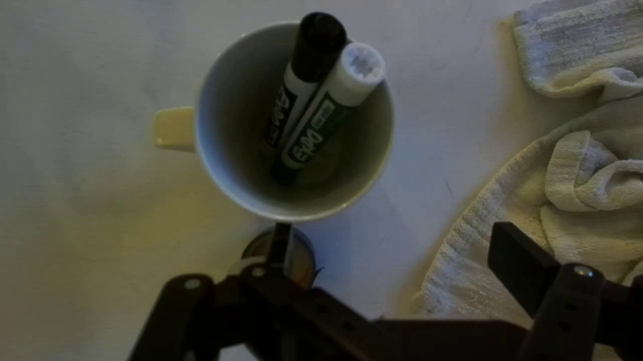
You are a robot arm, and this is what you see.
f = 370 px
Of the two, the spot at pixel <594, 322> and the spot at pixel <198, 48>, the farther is the spot at pixel <198, 48>.
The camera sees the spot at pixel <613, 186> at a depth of 9 inches.
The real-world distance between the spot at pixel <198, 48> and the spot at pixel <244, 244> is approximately 5 inches.
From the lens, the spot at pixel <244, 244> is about 10 inches away.
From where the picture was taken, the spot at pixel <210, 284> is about 4 inches away.
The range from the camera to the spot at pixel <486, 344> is 3 inches.
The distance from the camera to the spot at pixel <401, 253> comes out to 10 inches.
